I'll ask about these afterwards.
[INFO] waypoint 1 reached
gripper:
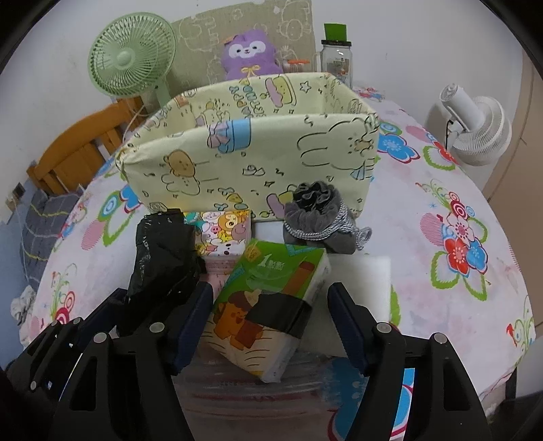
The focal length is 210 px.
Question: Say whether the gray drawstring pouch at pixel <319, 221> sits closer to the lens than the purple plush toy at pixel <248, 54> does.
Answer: Yes.

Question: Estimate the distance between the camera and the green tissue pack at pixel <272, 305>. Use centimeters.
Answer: 9.5 cm.

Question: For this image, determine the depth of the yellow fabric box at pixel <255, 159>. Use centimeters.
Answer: 13.0 cm.

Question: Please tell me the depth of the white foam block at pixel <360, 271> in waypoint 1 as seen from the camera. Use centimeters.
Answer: 12.7 cm.

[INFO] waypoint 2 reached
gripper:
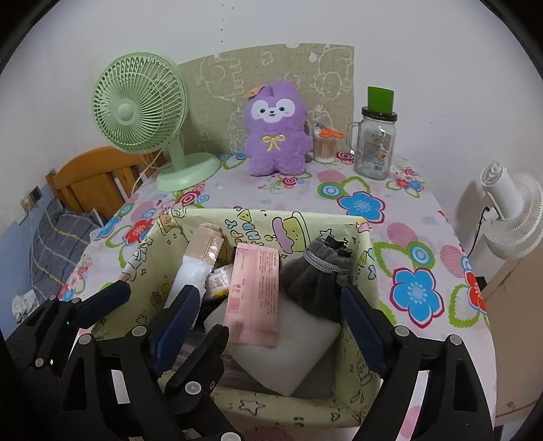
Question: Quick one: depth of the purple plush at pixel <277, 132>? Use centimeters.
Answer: 37.3 cm.

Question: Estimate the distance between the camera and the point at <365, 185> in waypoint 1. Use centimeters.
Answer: 14.5 cm.

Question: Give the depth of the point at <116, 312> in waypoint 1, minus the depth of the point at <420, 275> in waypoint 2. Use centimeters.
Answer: -11.8 cm.

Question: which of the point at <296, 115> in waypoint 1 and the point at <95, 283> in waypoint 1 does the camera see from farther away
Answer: The point at <95, 283> in waypoint 1.

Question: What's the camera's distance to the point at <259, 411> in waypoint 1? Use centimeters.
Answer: 9.8 cm.

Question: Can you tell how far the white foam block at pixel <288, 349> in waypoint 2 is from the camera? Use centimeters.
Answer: 13.2 cm.

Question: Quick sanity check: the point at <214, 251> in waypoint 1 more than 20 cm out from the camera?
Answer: No.

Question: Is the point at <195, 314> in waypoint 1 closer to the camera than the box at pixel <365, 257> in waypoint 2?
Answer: Yes.

